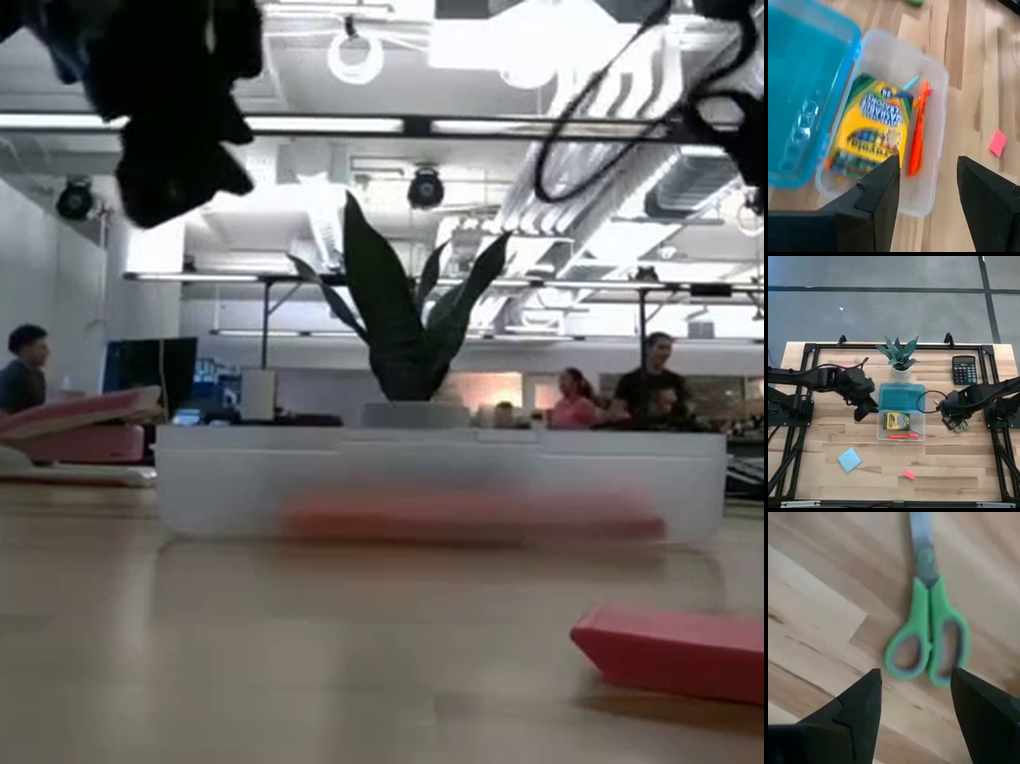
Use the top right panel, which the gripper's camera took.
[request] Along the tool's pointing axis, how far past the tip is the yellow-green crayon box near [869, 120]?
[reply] approx. 13.8 cm
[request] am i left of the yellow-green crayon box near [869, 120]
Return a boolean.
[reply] false
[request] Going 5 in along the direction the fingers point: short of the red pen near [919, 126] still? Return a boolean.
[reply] true
